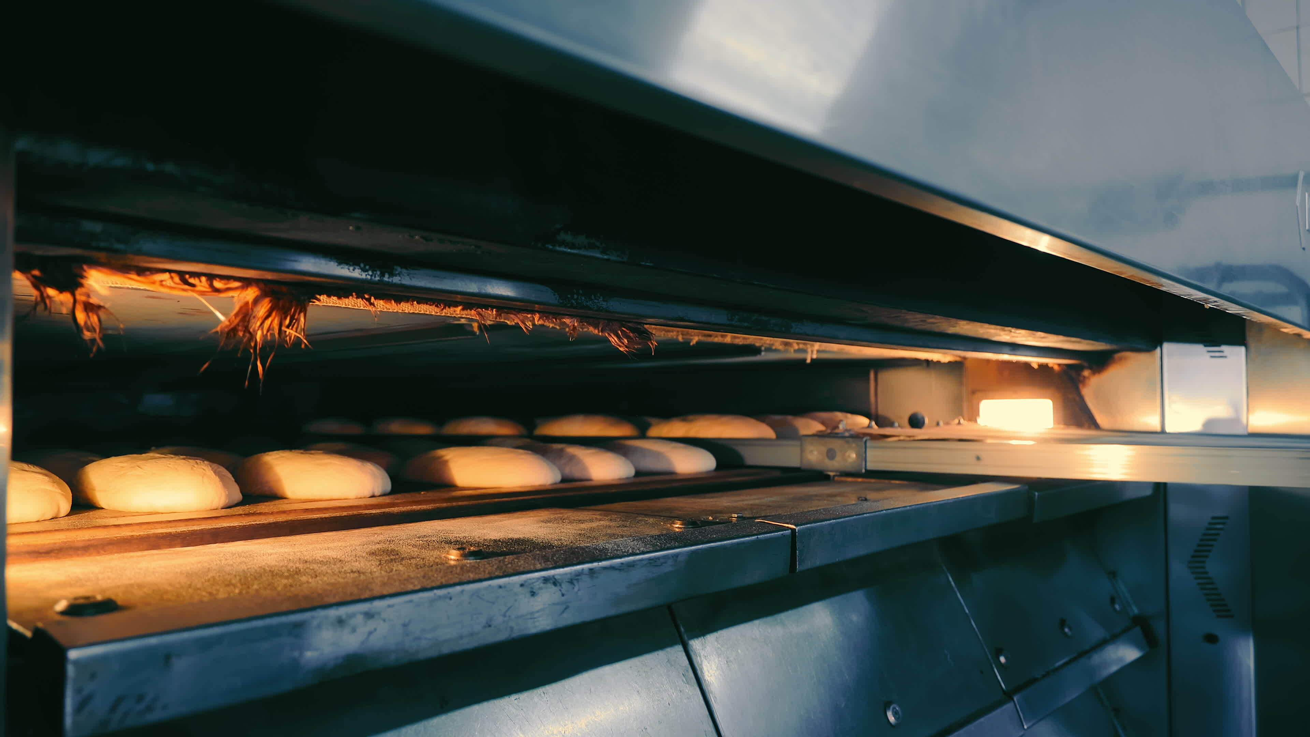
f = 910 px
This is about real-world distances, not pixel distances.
Judging from the image, how far is the point at x=1201, y=407 from the point at x=1212, y=581? No need to be exact. Answer: 1 foot.
distance from camera to the vent grille at x=1204, y=572? No need to be exact. Answer: 6 feet.
Find which of the point at x=1201, y=407 and the raw bread dough loaf at x=156, y=484 lies farther from the camera. Answer: The point at x=1201, y=407.
what depth is the point at x=1212, y=581 at
No need to be exact. Answer: 6 feet.
Depth estimate for the point at x=1048, y=108, please. No need to be exact. Answer: 2 feet.
I need to know if the point at x=621, y=207 is closer than 6 feet to the camera. Reply YES or NO. Answer: YES.
